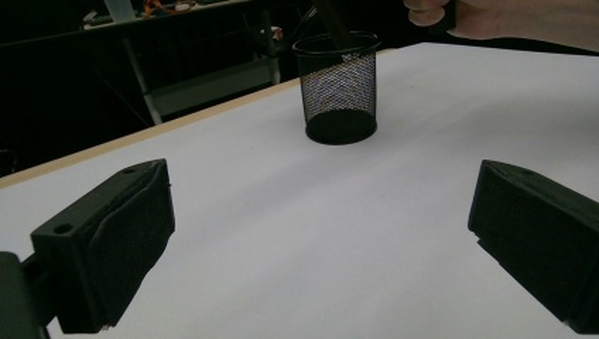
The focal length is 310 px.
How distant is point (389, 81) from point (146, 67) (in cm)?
151.2

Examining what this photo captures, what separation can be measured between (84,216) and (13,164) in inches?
78.94

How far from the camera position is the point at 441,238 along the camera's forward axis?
0.692 ft

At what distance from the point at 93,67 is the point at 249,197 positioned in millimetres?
1665

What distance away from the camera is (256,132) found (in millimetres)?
393

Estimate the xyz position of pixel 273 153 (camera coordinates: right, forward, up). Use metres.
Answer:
(-0.029, 0.340, 0.018)

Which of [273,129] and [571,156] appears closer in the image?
[571,156]

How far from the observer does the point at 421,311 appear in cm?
16.9

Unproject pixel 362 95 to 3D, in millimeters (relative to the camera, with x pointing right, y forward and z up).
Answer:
(64, 314, 76)

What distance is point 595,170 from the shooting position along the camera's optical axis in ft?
0.820

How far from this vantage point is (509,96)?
390 mm

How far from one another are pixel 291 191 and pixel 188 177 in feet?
0.388

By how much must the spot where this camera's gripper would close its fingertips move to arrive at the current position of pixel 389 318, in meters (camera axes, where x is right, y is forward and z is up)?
(0.039, 0.056, -0.080)

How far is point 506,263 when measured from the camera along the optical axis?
0.080 meters

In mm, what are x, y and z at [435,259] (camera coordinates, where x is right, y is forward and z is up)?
(88, 197, -58)

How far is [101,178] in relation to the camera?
341mm

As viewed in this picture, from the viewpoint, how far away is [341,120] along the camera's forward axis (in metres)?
0.325

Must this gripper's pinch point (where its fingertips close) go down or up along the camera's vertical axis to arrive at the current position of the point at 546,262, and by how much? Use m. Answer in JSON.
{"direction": "down", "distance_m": 0.019}

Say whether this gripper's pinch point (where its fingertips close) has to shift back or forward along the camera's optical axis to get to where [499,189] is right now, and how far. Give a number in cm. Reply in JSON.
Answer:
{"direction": "back", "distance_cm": 3.2}

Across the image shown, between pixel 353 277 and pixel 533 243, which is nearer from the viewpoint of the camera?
pixel 533 243

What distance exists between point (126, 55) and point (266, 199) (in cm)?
167.2

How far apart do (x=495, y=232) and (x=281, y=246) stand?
0.159 metres

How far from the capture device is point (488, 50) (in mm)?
585

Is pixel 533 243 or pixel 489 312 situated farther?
pixel 489 312

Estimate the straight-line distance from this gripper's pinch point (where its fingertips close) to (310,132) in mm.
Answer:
247

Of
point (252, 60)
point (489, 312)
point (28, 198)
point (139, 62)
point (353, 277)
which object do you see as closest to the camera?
point (489, 312)

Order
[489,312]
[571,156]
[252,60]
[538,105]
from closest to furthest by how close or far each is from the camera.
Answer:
[489,312], [571,156], [538,105], [252,60]
